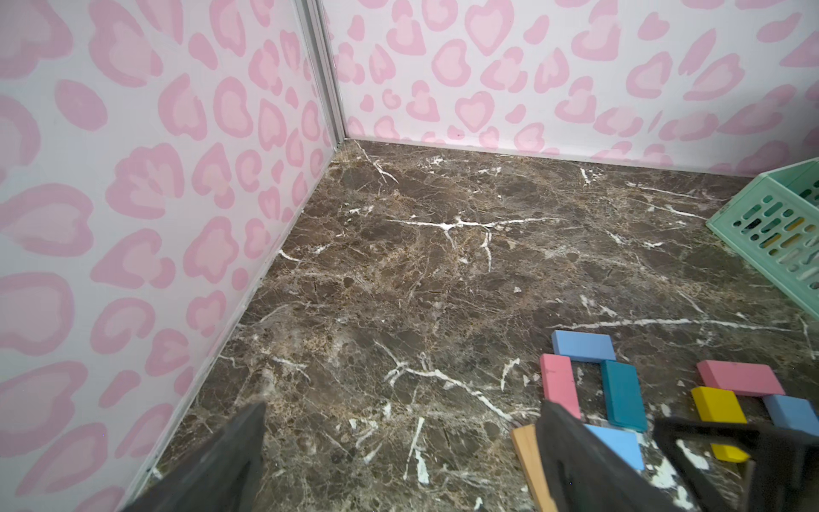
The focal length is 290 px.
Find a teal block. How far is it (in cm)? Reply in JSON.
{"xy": [621, 382], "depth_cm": 30.5}
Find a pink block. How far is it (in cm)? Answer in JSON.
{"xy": [556, 365], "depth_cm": 32.0}
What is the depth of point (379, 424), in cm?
31.3
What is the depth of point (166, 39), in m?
0.302
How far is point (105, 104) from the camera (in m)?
0.262
